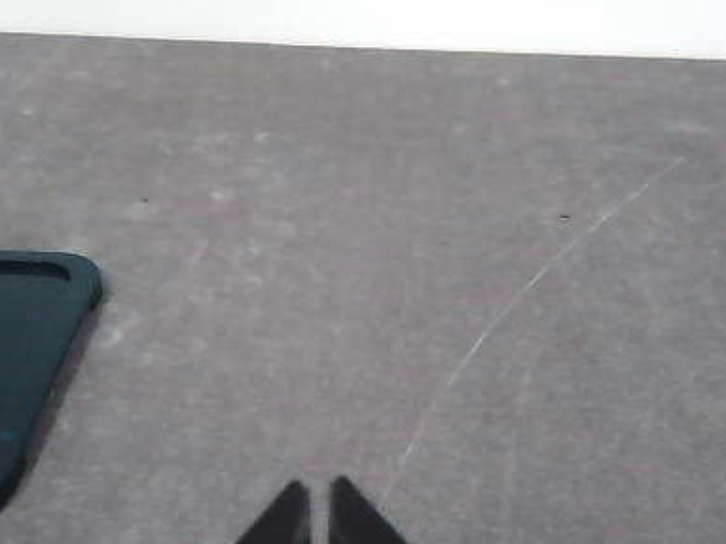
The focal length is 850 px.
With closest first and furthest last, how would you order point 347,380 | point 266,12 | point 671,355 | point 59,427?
1. point 59,427
2. point 347,380
3. point 671,355
4. point 266,12

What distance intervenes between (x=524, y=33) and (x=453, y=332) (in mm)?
407

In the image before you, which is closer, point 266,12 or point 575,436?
point 575,436

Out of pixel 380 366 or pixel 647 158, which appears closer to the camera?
pixel 380 366

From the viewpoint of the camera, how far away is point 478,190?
0.49 metres

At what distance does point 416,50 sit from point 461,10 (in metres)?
0.05

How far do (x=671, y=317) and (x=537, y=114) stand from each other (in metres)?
0.24

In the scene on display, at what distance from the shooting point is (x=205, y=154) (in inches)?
20.04

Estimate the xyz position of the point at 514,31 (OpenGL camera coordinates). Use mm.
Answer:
(120, 192, -699)

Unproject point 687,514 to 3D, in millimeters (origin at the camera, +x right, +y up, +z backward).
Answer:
(106, -80, -285)

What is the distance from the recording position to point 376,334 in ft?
1.18

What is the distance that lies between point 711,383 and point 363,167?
9.28 inches

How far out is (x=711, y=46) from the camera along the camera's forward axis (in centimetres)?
71.0

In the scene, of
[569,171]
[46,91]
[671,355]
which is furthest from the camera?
[46,91]

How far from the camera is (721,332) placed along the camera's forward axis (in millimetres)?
380

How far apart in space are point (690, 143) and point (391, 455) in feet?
1.20

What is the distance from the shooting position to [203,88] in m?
0.61

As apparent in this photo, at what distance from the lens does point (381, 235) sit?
436 millimetres

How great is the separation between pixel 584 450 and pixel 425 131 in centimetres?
29.7

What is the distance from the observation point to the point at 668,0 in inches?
27.20

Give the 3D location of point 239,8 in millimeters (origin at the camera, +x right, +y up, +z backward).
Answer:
(-98, 209, -682)

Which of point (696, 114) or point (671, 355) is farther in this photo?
point (696, 114)

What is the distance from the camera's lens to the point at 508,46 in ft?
2.31
